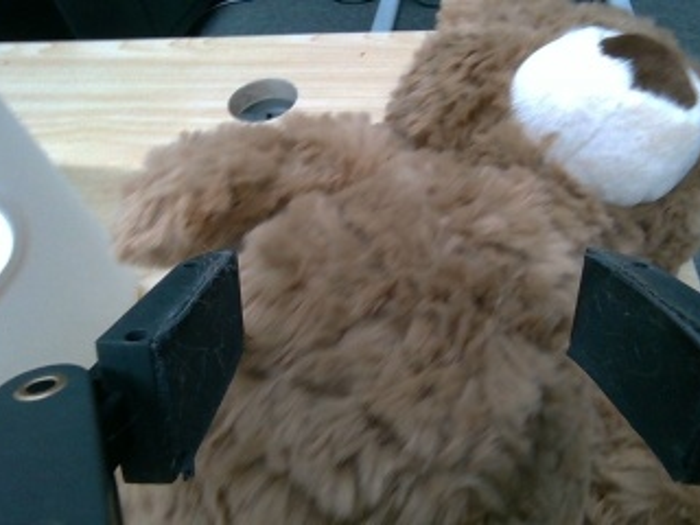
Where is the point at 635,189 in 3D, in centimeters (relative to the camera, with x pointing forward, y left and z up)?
(14.3, -8.8, 2.3)

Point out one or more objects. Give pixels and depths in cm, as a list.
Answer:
- brown torso [399, 329]: 10.7 cm

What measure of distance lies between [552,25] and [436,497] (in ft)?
0.519

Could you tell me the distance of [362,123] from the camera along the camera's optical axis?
171 millimetres

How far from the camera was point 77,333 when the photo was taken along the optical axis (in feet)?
0.635

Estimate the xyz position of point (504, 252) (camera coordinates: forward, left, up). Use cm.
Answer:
(12.3, -4.1, 0.3)

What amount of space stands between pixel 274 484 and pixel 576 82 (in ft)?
0.449

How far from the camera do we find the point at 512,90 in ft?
0.499

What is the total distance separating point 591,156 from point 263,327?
112 mm

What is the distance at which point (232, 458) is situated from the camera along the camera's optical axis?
8.9cm

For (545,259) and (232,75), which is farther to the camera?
(232,75)

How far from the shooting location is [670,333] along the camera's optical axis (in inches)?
2.81

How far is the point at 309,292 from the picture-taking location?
4.40 inches

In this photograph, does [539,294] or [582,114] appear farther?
[582,114]

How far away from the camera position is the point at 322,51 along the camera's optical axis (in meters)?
0.367

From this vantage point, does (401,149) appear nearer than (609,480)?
No

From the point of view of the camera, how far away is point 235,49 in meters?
0.385

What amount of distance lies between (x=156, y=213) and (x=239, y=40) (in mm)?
313
